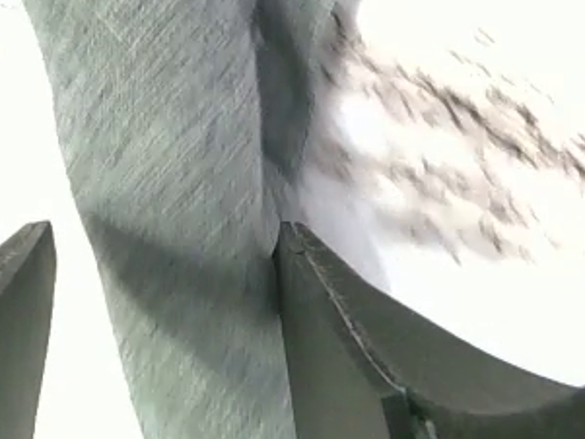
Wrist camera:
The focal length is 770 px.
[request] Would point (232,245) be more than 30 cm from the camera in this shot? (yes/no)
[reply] no
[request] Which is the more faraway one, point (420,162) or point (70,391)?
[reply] Point (70,391) lies farther out.
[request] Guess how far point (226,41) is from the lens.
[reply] 14.5 cm.
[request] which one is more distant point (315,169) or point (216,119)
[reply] Probably point (315,169).
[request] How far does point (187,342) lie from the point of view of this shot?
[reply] It's about 16.6 cm away.
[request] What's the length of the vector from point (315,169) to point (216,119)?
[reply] Around 3.6 cm.
